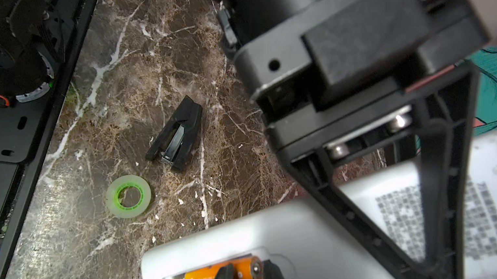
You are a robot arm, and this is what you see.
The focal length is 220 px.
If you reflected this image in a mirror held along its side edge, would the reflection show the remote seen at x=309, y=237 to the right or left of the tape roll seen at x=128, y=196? left
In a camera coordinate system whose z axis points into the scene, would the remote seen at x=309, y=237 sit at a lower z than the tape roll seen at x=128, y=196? yes
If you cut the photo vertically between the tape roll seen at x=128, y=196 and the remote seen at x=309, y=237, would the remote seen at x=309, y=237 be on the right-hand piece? yes
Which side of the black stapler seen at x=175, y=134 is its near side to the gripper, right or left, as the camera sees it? right
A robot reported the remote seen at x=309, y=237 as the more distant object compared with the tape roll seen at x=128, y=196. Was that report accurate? no
